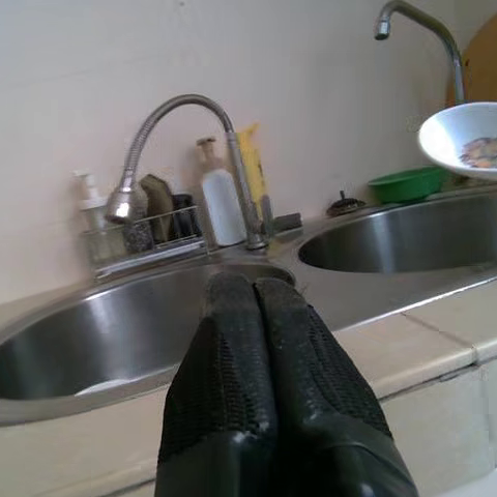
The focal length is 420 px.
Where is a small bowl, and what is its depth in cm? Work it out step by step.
Pixel: (411, 185)
Edges: (373, 192), (445, 179)
Apparent size = sqrt((445 - 373)^2 + (192 - 179)^2) = 73 px
Actual size: about 12.4 cm
Depth = focal length * actual size / apparent size = 420 * 12.4 / 73 = 71.3 cm
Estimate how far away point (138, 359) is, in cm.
62.8
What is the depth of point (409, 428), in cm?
22.7
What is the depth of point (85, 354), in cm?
59.4
